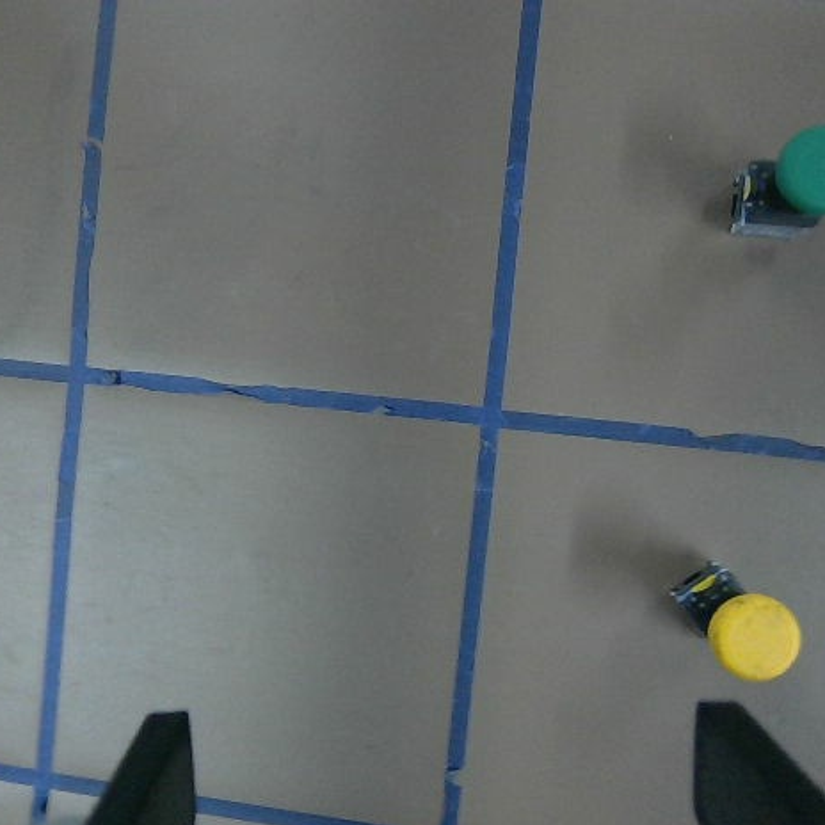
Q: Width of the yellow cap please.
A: About 3.7 cm across.
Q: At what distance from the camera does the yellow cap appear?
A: Somewhere near 36.1 cm.
